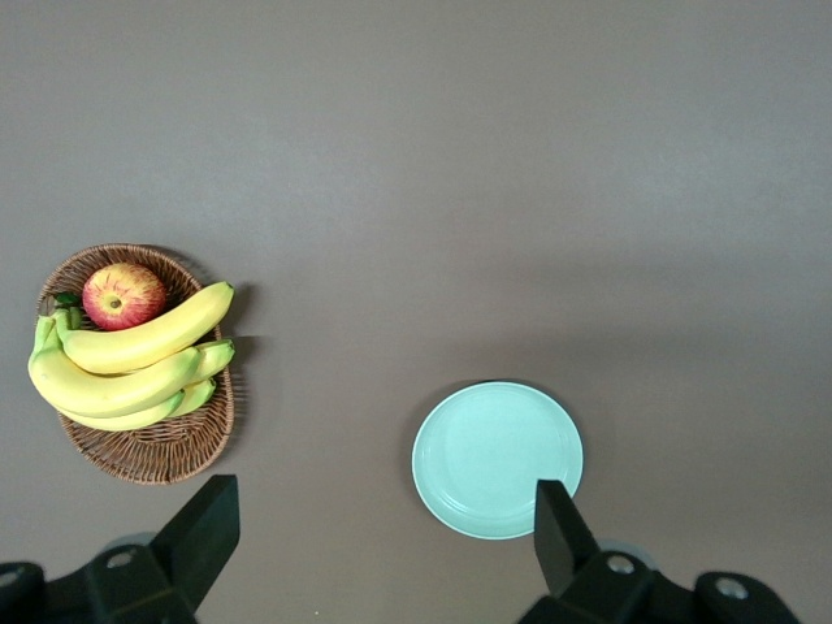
In the approach direction, what's the distance between the fingertips and the banana located at column 137, row 347, in centimeters?
33.6 centimeters
Which way should I jog the tool to line it up with the banana located at column 137, row 347, left or right?
left
In the wrist image, what vertical offset does the banana located at column 137, row 347 have from the end effector's pointing axis, in centimeters?
0.3 centimeters up
